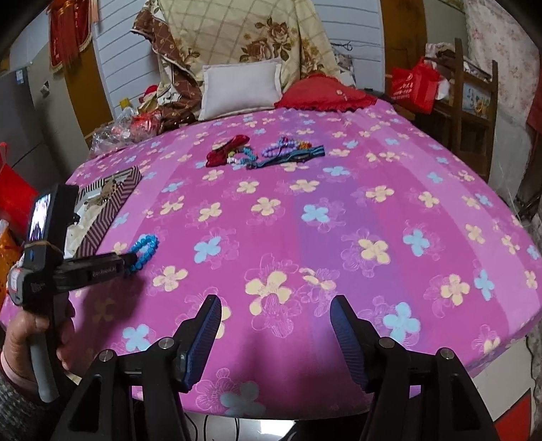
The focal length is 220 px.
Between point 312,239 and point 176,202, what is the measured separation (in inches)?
9.54

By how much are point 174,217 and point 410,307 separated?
13.23 inches

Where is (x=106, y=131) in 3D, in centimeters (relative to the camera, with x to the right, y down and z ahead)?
(-87.4, -50.6, 85.6)

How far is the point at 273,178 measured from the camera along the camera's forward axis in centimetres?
36.5

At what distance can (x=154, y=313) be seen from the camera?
196 mm

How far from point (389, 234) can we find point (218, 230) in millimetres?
218

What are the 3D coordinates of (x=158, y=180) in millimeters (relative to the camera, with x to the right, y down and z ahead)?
(-253, -95, 443)

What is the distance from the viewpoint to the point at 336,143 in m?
0.459

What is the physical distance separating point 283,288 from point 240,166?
285mm

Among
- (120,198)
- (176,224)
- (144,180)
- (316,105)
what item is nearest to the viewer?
(176,224)

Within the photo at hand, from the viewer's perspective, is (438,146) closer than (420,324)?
No

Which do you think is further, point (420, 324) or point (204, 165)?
point (204, 165)

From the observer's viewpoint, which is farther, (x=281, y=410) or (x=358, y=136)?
(x=358, y=136)

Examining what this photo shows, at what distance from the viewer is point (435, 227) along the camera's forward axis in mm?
236

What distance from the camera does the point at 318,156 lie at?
412 millimetres

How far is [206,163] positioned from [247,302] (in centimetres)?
33.6

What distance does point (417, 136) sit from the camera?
505mm

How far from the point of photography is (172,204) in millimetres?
352

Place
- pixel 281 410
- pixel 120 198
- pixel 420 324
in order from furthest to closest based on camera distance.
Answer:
pixel 120 198
pixel 420 324
pixel 281 410

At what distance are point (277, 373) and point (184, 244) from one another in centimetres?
19.7

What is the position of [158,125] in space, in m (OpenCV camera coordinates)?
(-0.573, -0.502, 0.947)

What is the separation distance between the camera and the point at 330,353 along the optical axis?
5.91 inches

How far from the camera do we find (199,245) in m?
0.266
